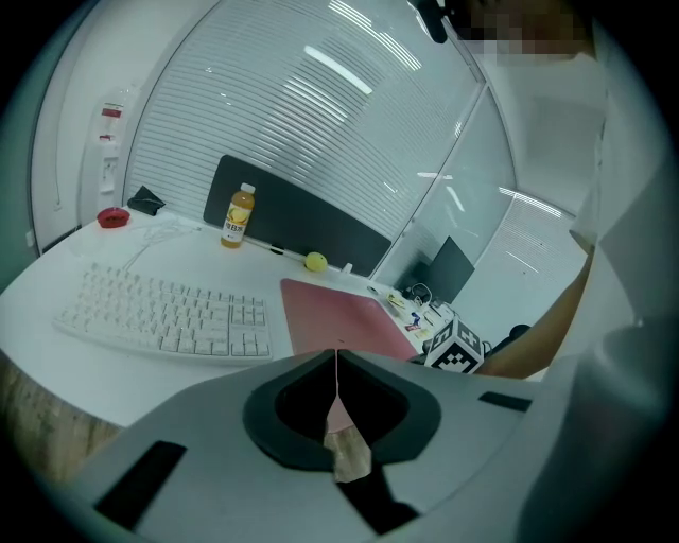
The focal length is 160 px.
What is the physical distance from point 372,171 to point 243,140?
49.8cm

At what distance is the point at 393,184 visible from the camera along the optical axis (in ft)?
2.159

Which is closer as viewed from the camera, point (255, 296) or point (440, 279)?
point (255, 296)

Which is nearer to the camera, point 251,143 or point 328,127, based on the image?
point 251,143

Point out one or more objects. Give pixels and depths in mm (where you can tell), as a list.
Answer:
- orange drink bottle (240, 215): 400 mm
- white keyboard (163, 319)

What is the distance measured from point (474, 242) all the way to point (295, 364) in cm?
177.1

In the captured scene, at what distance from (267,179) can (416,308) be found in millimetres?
876

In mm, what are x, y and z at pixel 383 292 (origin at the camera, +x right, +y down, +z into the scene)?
(261, 107, 871)

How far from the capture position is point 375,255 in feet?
2.628

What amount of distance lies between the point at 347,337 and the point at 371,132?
2.421ft

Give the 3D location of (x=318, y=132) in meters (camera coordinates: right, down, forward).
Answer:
(-0.062, -0.493, 0.449)

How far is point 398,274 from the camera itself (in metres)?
1.004

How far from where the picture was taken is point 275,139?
0.417 metres

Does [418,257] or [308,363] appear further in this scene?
[418,257]

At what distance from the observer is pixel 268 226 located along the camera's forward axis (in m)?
0.543

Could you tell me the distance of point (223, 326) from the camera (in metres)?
0.213

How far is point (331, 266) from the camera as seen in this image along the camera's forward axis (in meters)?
0.747

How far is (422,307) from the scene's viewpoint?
0.775 metres
